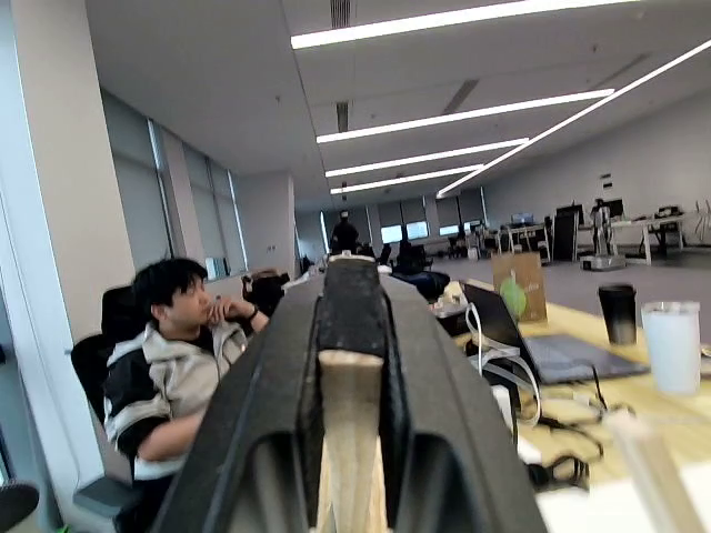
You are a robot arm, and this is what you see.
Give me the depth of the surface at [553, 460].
Approximately 57.4cm.
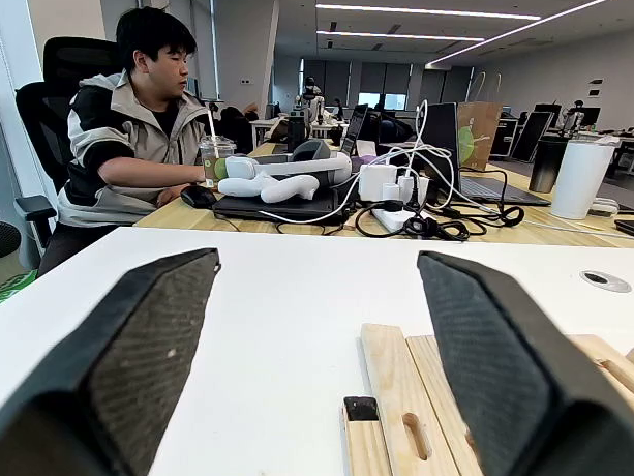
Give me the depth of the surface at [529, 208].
Approximately 80.1cm.
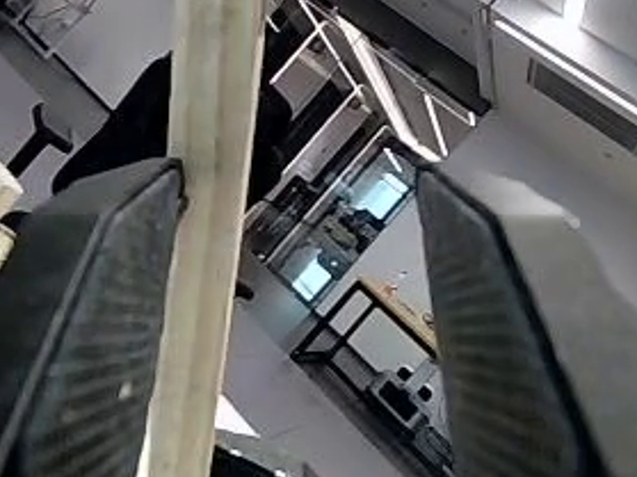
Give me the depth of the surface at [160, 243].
Approximately 9.0cm.
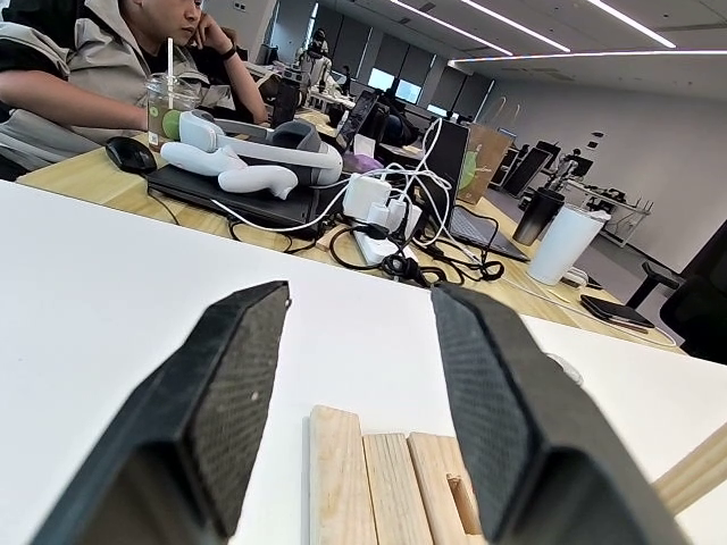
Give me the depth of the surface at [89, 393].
Approximately 22.9cm.
